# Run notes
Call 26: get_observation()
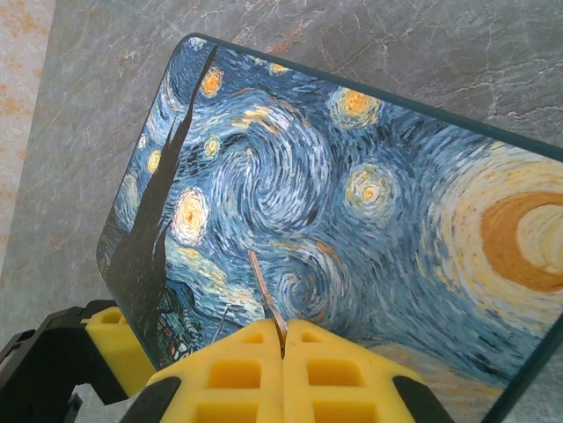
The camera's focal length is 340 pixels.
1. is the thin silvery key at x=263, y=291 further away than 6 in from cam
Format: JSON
{"result": false}
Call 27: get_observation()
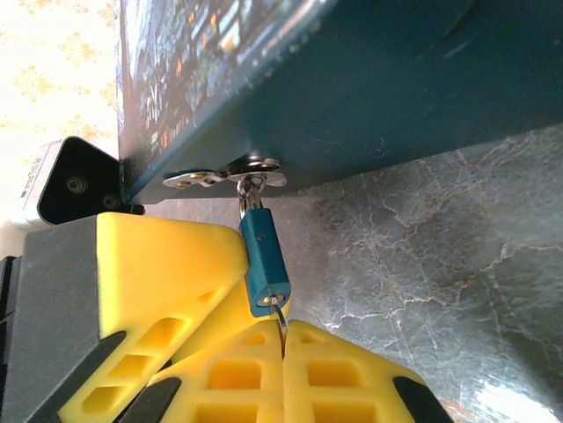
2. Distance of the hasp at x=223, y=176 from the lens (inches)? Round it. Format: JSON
{"result_in": 4}
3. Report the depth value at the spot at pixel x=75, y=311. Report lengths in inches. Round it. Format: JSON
{"result_in": 3}
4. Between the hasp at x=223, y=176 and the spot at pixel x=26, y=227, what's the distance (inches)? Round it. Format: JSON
{"result_in": 4}
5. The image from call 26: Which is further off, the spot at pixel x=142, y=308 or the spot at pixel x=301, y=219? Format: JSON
{"result": "spot at pixel x=142, y=308"}
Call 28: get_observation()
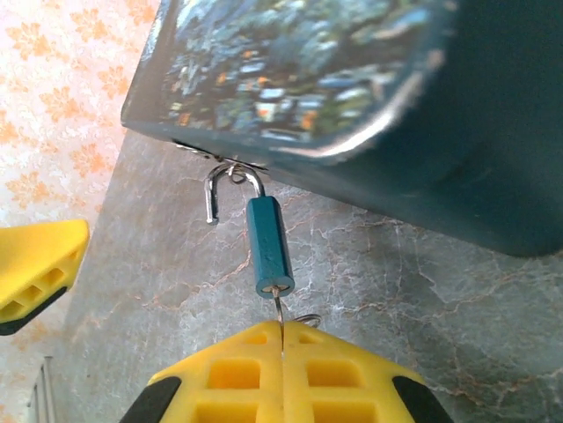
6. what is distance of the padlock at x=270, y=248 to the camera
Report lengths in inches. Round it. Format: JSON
{"result_in": 4}
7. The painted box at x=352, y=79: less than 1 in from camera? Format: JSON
{"result": false}
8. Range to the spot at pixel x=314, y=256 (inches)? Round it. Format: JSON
{"result_in": 6}
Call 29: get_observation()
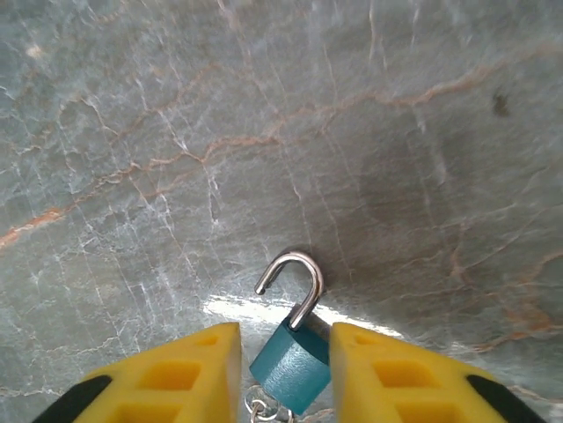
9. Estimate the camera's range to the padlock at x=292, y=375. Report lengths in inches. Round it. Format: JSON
{"result_in": 4}
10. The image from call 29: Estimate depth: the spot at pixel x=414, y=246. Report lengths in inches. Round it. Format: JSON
{"result_in": 4}
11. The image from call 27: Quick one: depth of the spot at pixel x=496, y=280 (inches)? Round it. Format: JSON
{"result_in": 3}
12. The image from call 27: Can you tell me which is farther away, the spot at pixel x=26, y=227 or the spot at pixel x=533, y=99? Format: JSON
{"result": "spot at pixel x=26, y=227"}
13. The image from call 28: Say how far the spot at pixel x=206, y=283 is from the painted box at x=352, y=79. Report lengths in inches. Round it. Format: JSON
{"result_in": 7}
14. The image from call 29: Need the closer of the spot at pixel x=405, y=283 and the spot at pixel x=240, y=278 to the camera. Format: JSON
{"result": "spot at pixel x=405, y=283"}
